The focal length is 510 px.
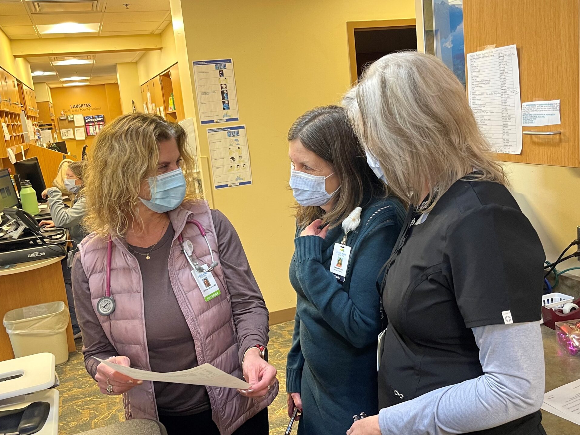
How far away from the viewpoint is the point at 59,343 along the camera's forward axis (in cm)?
370

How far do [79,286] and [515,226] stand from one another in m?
1.19

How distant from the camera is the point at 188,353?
4.84 feet

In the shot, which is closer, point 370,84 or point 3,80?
point 370,84

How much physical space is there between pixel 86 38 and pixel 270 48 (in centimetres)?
411

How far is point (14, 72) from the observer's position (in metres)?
6.83

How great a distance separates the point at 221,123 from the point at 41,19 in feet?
10.7

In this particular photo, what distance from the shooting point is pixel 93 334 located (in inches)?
59.2

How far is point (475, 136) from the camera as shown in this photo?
39.3 inches

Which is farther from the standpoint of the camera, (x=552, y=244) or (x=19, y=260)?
(x=19, y=260)

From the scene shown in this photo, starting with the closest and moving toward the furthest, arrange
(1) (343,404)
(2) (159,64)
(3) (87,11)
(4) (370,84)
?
(4) (370,84), (1) (343,404), (3) (87,11), (2) (159,64)

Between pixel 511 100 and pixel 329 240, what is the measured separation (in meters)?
0.71

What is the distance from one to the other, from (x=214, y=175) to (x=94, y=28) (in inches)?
145

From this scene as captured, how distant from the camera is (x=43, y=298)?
382cm

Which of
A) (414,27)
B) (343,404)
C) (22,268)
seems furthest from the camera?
(414,27)

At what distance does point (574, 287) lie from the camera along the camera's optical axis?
1.76 meters

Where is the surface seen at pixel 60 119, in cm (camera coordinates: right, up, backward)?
(-692, 296, -1543)

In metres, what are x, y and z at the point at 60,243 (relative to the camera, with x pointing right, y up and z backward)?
(-1.68, -0.19, -3.73)

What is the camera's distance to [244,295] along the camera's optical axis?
5.16 ft

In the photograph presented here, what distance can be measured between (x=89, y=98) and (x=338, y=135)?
15.9 meters

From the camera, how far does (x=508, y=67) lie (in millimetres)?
1467

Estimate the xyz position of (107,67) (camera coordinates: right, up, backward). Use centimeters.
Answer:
(-366, 301, -1023)

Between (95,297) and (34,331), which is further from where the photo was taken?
(34,331)
